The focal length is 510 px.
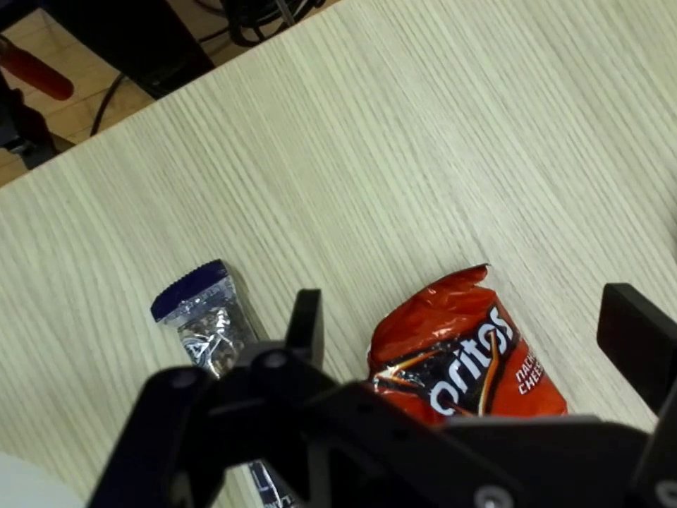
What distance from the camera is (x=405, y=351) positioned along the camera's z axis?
22.9cm

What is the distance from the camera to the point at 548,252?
286mm

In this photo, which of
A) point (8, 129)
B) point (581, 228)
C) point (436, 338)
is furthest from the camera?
point (8, 129)

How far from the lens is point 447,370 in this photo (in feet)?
0.742

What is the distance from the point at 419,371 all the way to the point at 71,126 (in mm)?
1097

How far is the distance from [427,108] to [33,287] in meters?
0.249

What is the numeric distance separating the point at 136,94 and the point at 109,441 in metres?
0.950

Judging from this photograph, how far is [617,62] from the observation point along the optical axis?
11.41 inches

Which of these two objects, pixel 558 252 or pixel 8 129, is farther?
pixel 8 129

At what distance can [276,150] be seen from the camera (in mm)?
300

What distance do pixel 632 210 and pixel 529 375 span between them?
121 millimetres

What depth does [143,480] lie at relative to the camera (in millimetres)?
81

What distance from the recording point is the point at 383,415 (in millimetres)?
87

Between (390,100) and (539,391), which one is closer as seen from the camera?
(539,391)

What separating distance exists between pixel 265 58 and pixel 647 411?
295mm

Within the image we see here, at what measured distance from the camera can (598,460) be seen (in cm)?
8.3

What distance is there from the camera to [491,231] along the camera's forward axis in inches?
11.36

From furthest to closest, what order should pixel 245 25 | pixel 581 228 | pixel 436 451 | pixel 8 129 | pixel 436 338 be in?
pixel 245 25 > pixel 8 129 > pixel 581 228 > pixel 436 338 > pixel 436 451

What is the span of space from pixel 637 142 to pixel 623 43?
0.193 feet

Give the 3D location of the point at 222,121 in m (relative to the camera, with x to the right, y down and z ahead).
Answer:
(-0.067, -0.078, 0.303)

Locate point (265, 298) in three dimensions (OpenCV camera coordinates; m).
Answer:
(-0.041, 0.025, 0.295)

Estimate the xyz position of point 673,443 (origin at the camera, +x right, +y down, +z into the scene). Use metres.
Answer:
(0.051, 0.029, 0.076)

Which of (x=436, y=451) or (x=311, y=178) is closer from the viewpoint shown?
(x=436, y=451)
